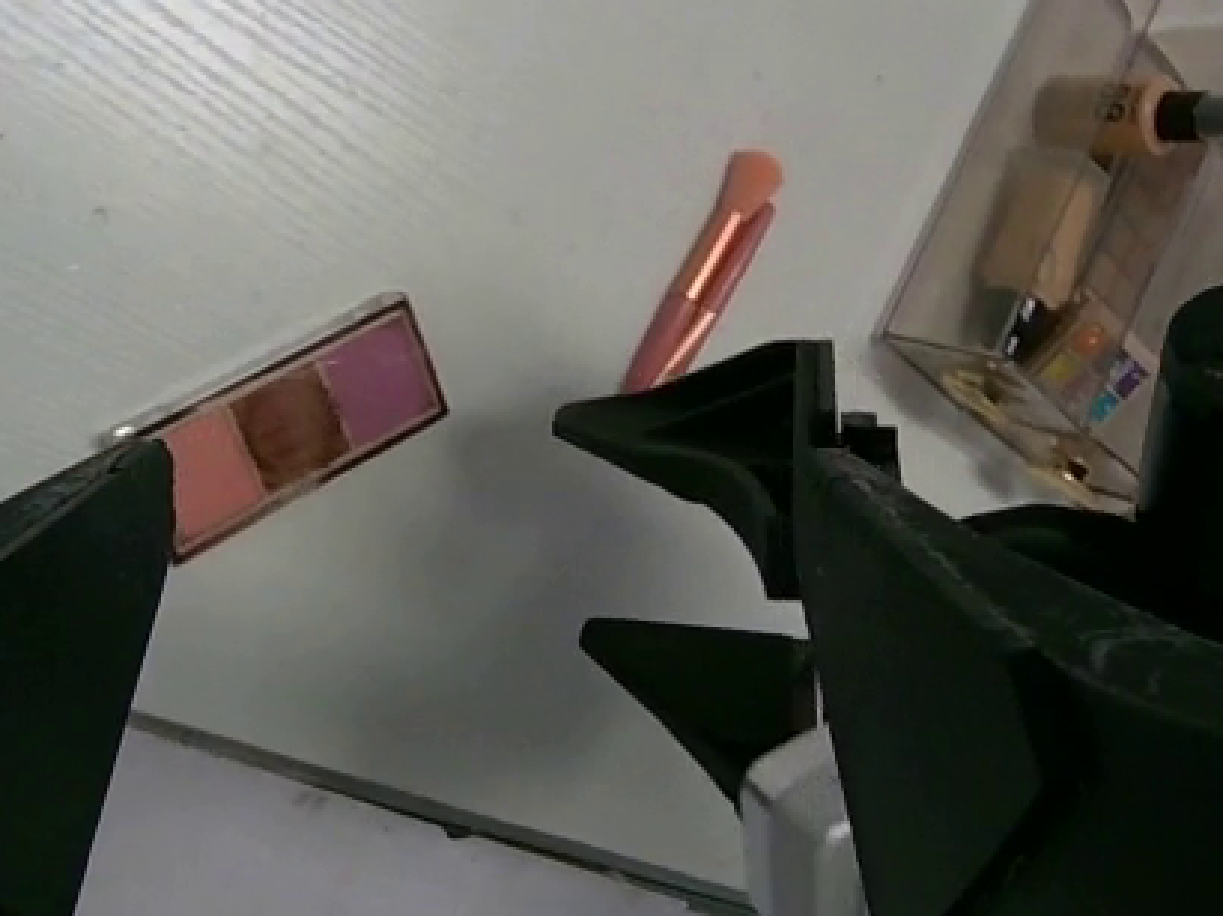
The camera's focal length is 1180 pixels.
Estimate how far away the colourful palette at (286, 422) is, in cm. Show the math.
True size ≈ 4.4 cm
Opposite edges: (259, 368), (318, 486)
Size in pixels = √((318 - 259)² + (486 - 368)²) = 132 px
Depth = focal length × true size / size in pixels = 1180 × 4.4 / 132 = 39.3 cm
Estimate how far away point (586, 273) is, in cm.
43.3
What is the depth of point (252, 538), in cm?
37.8
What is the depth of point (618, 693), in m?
0.469
